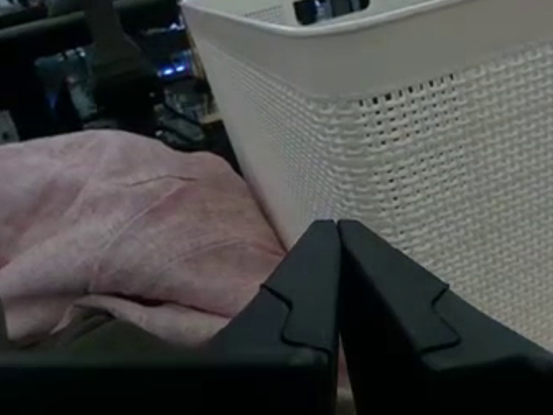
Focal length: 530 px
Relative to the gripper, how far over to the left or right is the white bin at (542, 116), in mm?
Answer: Seen from the wrist camera, the white bin at (542, 116) is offset from the fingertips by 84 millimetres to the right.
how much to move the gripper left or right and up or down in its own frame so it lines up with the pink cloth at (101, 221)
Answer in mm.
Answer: To center the pink cloth at (101, 221) on the tool axis, the gripper moves 135 millimetres to the left and 114 millimetres down.
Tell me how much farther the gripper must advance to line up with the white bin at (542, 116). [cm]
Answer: The along-axis distance from the fingertips to the white bin at (542, 116) works out to 9.3 centimetres.
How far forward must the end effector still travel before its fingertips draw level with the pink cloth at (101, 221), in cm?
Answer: The forward distance from the fingertips along the gripper's pointing direction to the pink cloth at (101, 221) is 22.3 centimetres.
